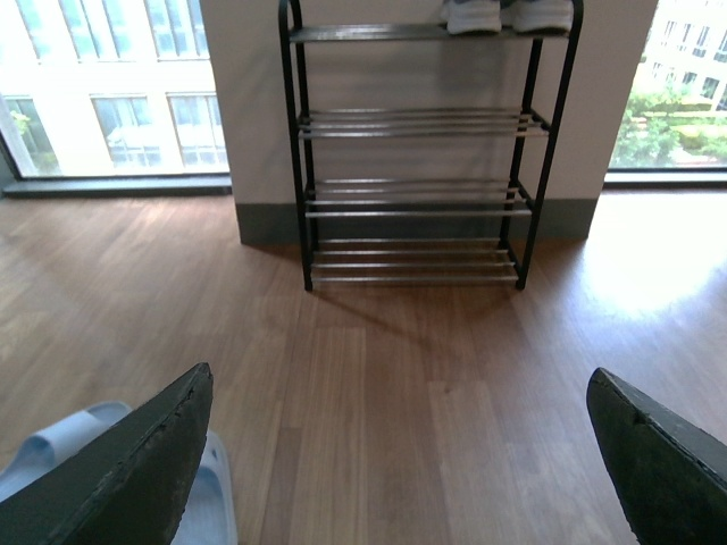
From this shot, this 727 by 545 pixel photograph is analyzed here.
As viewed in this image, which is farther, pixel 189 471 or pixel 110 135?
pixel 110 135

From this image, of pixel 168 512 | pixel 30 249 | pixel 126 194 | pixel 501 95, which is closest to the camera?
pixel 168 512

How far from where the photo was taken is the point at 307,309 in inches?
37.09

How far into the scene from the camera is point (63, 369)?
2.606 feet

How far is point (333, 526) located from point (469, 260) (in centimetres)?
70.7

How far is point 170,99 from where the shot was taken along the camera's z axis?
1380 millimetres

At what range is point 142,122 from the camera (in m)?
1.42

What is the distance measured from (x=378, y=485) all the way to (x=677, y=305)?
0.75 m

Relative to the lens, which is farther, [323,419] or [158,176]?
[158,176]

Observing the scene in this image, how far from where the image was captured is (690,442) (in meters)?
0.07

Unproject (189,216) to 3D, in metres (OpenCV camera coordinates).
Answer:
(-0.520, -0.184, 1.344)

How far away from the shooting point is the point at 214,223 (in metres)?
1.30

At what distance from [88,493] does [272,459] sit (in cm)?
64.0

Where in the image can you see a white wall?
[250,91]

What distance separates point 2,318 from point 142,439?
43.39 inches

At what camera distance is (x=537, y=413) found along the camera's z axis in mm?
707

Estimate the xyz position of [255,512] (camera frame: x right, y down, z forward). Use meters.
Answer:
(-0.141, 0.306, 0.585)

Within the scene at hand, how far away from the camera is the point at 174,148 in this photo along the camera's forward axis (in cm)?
145.6
